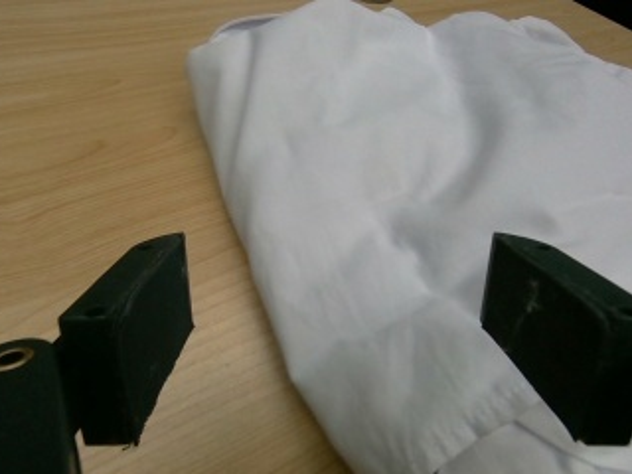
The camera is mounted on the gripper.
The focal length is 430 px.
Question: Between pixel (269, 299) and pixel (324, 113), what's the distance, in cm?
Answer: Approx. 10.5 centimeters.

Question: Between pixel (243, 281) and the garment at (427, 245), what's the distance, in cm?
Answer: Approx. 8.3 centimeters.

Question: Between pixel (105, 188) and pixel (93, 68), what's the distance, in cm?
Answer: Approx. 12.1 centimeters.

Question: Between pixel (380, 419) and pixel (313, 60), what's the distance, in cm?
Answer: Approx. 18.9 centimeters.

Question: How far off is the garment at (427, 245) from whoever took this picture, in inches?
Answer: Approx. 7.3 inches.

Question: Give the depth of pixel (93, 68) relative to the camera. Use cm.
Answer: Approx. 28.6 centimeters.

